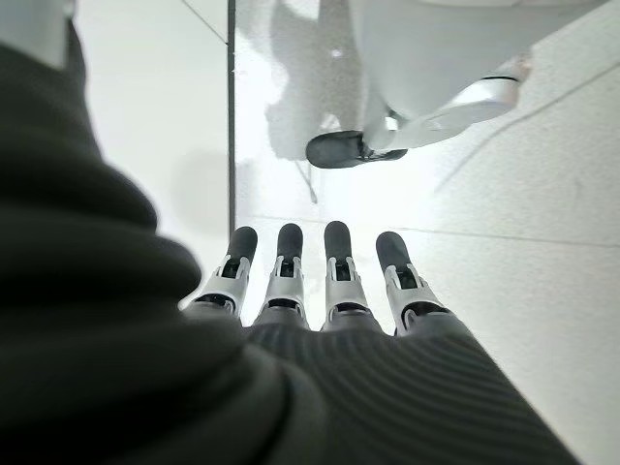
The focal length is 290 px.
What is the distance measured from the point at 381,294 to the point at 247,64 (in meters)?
0.506

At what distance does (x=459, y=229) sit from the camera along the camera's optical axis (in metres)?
0.535

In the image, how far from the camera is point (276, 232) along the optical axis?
1.913 ft

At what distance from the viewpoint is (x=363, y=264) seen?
56.9 centimetres

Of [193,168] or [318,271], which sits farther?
[318,271]

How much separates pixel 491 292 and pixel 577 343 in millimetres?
197

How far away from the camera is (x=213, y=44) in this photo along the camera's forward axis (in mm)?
404

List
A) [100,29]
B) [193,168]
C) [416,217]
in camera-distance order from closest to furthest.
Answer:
[100,29] → [193,168] → [416,217]

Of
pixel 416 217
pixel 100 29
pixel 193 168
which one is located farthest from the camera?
pixel 416 217

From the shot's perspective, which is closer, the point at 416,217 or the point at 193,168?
the point at 193,168

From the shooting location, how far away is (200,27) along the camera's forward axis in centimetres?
36.2

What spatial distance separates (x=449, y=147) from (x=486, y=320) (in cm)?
33.6

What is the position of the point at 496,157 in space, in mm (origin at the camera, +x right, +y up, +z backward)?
(377, 138, -510)

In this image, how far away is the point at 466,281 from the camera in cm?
54.8

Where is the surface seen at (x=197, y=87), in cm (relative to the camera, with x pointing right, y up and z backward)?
(-11.2, 18.9, -36.8)

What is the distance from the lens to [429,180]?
0.522m

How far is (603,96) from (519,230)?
257 mm

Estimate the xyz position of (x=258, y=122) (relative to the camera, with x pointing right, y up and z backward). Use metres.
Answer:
(-0.050, 0.213, -0.544)

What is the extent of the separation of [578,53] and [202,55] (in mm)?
601

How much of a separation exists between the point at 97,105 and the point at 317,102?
0.384 m

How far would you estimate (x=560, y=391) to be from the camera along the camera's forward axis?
1.833 ft

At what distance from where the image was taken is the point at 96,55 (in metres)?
0.222

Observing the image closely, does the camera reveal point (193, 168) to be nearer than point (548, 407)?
Yes
